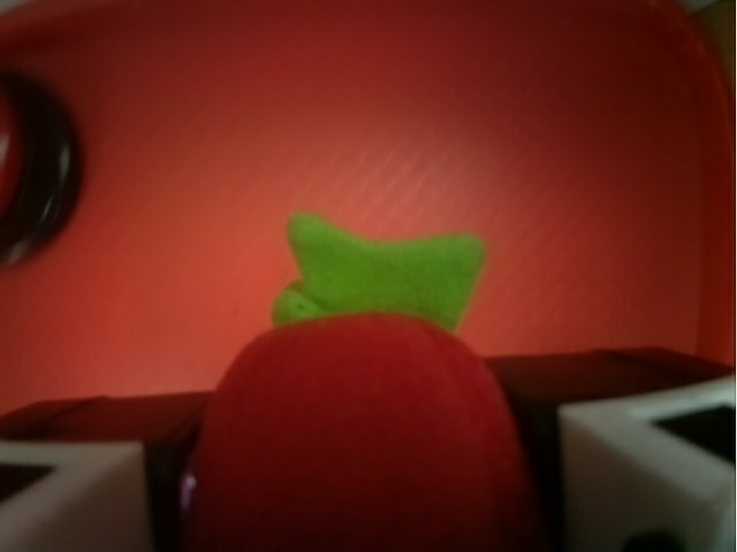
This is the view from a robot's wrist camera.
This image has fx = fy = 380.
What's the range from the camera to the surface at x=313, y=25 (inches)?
Approximately 5.7 in.
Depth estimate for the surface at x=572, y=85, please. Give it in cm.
The depth is 15.1 cm.
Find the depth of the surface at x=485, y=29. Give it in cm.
14.7 cm or so.
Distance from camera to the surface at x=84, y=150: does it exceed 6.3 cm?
Yes
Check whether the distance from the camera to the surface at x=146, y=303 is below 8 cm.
No
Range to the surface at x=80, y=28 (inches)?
5.4 in, roughly.
